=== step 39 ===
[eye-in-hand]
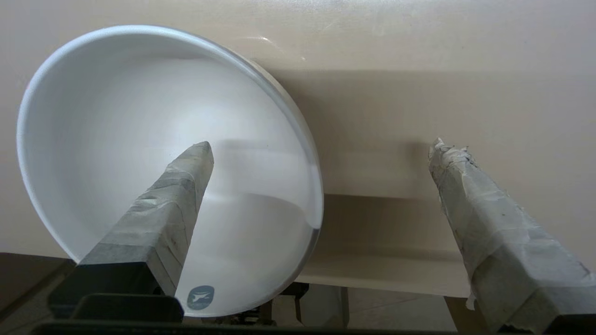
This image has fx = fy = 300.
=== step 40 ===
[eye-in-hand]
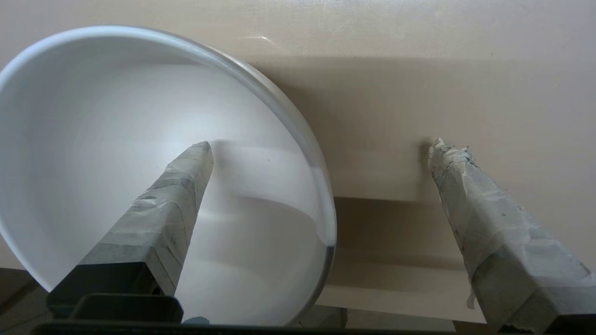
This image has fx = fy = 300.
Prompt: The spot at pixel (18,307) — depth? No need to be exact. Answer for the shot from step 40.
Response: Around 1011 millimetres.

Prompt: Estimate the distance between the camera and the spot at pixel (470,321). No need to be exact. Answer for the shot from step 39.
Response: Around 547 millimetres.

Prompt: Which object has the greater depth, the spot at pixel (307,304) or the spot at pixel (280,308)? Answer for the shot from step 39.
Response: The spot at pixel (280,308).

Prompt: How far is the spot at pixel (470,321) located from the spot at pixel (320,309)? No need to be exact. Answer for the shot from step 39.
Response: Around 641 millimetres.

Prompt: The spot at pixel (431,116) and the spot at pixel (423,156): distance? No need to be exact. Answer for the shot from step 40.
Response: Around 35 millimetres.

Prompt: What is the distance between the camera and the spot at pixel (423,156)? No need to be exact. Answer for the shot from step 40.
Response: Around 259 millimetres.

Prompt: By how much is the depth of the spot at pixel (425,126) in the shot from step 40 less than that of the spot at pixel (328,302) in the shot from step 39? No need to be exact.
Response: 819 millimetres.

